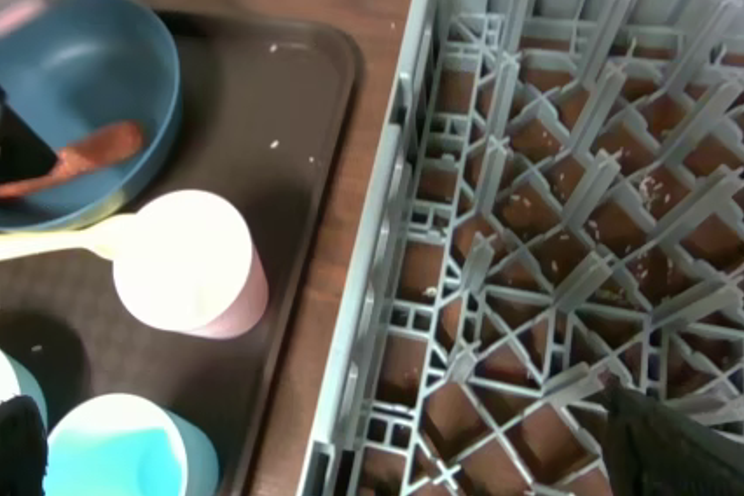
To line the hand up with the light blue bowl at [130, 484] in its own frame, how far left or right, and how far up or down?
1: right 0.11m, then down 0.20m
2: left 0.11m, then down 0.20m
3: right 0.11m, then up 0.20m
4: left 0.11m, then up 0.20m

2: left 0.11m, then down 0.20m

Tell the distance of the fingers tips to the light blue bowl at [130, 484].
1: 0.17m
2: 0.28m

2: 0.28m

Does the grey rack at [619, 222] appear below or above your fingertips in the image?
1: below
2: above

2: above

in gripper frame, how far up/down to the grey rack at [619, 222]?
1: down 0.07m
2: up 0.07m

1: down 0.07m

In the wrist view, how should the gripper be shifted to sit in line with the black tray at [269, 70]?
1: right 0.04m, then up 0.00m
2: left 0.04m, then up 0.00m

2: left 0.04m, then up 0.00m

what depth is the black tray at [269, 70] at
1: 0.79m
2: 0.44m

2: 0.44m

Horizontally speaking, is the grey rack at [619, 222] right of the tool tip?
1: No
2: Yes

2: Yes

